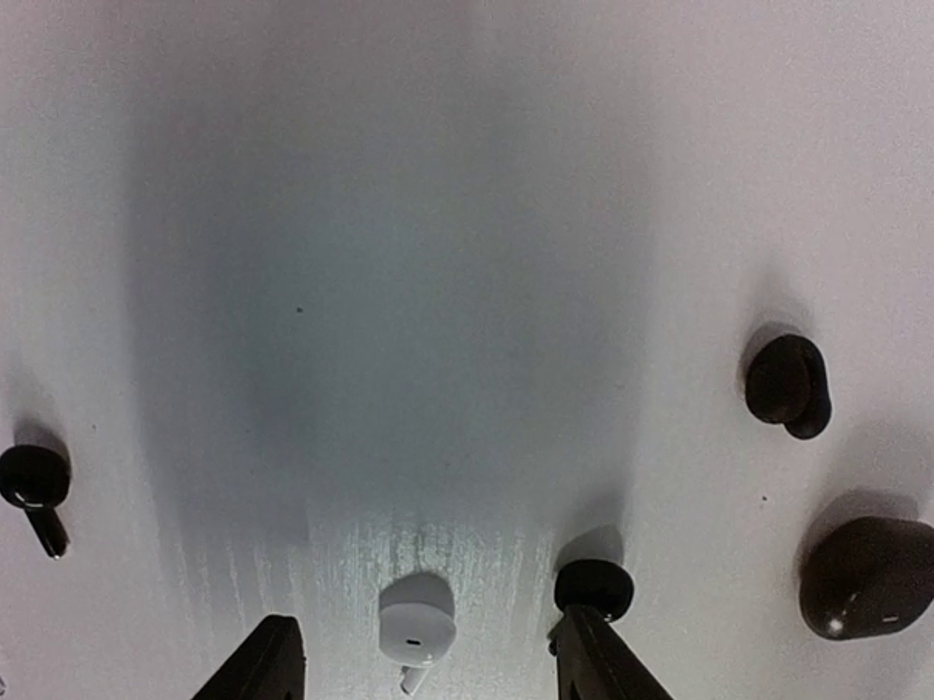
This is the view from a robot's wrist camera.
the black earbud at (787, 394) relative offset (hand frame):
8.1 centimetres to the right / 3.9 centimetres up / 2.5 centimetres forward
end effector to the white earbud at (416, 629) axial:
1.2 centimetres
the white earbud at (416, 629) offset from gripper (L/R):
0.2 centimetres to the left
